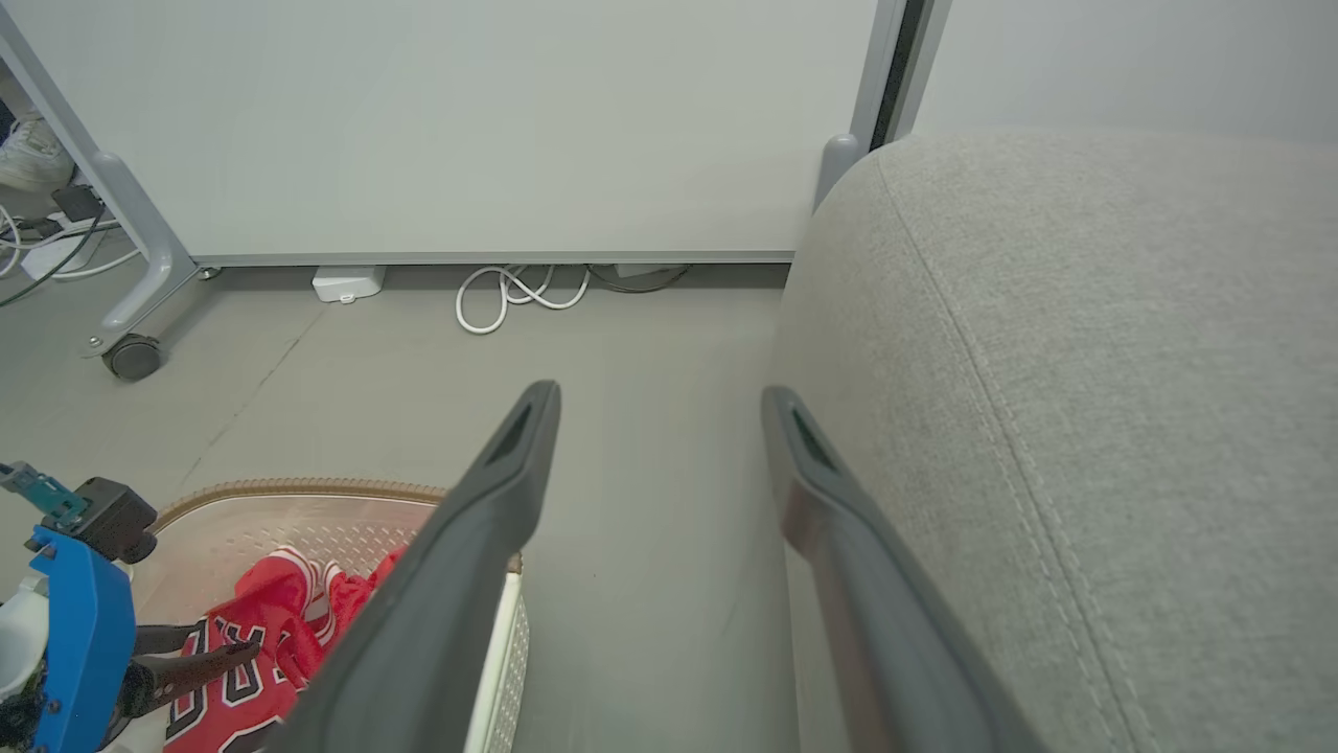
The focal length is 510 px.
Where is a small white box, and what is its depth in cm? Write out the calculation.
Pixel: (346, 283)
Edges: (313, 284), (382, 284)
Apparent size = 382 − 313 = 69 px
Actual size ≈ 9.7 cm
Depth = focal length × actual size / apparent size = 510 × 9.7 / 69 = 71.7 cm
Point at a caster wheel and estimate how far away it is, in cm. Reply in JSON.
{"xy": [132, 359], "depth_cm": 64.2}
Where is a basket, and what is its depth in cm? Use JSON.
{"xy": [341, 519], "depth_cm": 38.4}
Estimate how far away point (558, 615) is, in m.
0.450
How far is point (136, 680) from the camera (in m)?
0.239
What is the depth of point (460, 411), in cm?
61.5
